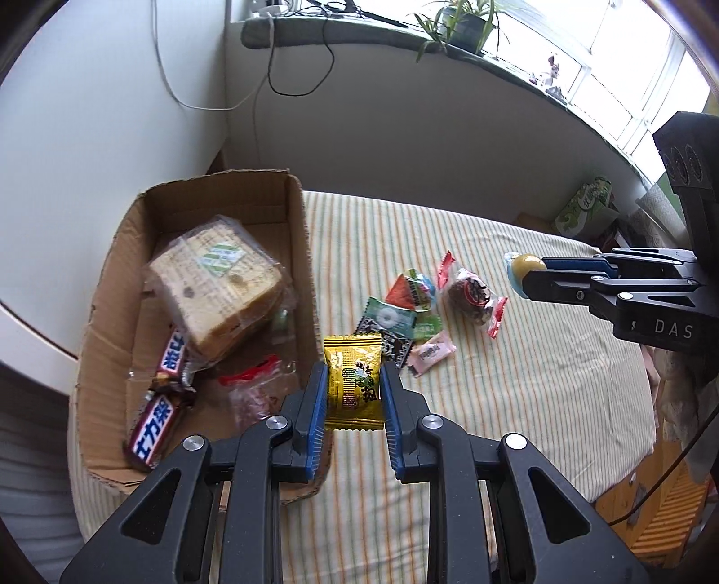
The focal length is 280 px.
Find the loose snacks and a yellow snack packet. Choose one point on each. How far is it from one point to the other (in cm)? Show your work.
Loose snacks: pixel (415, 309), depth ≈ 24.2 cm
Yellow snack packet: pixel (353, 382), depth ≈ 10.8 cm
Offset across the image ≈ 6.0 cm
Depth offset = 24.2 - 10.8 = 13.4 cm
Distance = sqrt(offset across the image^2 + depth offset^2) = sqrt(6.0^2 + 13.4^2) = 14.7 cm
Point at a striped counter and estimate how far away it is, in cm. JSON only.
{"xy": [516, 404], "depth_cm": 22.3}
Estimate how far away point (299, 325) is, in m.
0.20
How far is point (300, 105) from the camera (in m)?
0.51
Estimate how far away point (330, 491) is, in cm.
16.4
